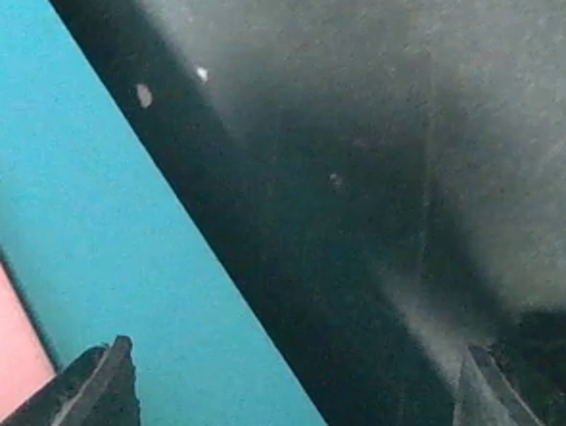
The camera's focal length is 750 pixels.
**Quick one: the point at (532, 177) or the point at (284, 129), which is farther out from the camera? Use a full sentence.**
As for the point at (284, 129) and the point at (532, 177), the farther away is the point at (284, 129).

**Report the depth value at the point at (190, 265). Give it in cm. A rough figure will do. Tell me briefly.**
The point at (190, 265) sits 12 centimetres from the camera.

**Is the point at (29, 87) less than 20 centimetres away from where the picture was taken?**
yes

**I'd like to know the distance between the point at (532, 177) and the point at (190, 265). Give it in cm. A rough figure will do. Use a full sentence.**
The distance of the point at (532, 177) from the point at (190, 265) is about 5 centimetres.

**Distance, the point at (417, 146) to the point at (29, 87), in cm? A rough figure will do. Use a full sentence.**
The direct distance between the point at (417, 146) and the point at (29, 87) works out to 7 centimetres.

**Checking: how far is the point at (384, 380) from my camera right now, in cm? A rough figure will do. Use a full sentence.**
Looking through the camera, the point at (384, 380) is about 11 centimetres away.

**Need depth of the point at (417, 146) from the camera. Give it in cm. A rough figure will do. Use a full sentence.**
The camera is separated from the point at (417, 146) by 10 centimetres.

**Q: distance between the point at (284, 129) and the point at (384, 380), in cm? A rough figure will do. Use a full sentence.**
The real-world distance between the point at (284, 129) and the point at (384, 380) is approximately 4 centimetres.

